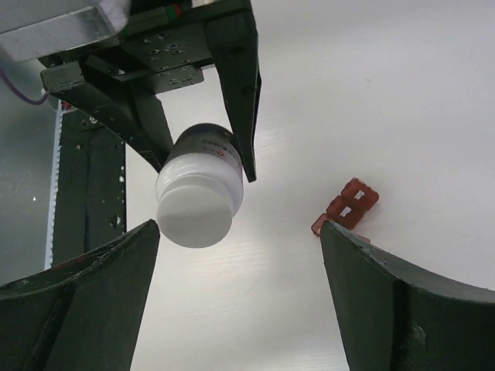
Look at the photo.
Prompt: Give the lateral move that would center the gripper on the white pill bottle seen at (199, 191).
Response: left by 0.019 m

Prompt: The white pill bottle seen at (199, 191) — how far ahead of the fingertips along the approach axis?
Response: approximately 0.014 m

